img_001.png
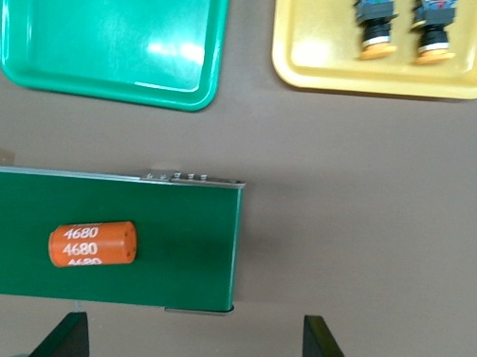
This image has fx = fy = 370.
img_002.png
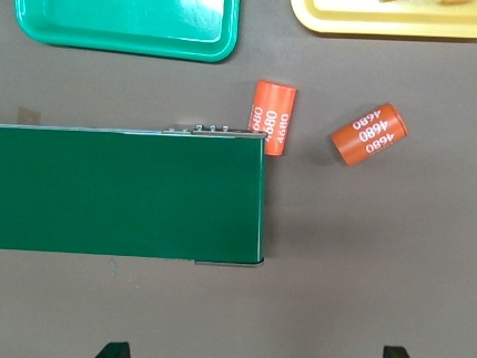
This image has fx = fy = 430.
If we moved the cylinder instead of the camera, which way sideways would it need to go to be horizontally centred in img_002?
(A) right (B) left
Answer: B
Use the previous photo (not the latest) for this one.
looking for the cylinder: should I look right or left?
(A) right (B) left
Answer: B
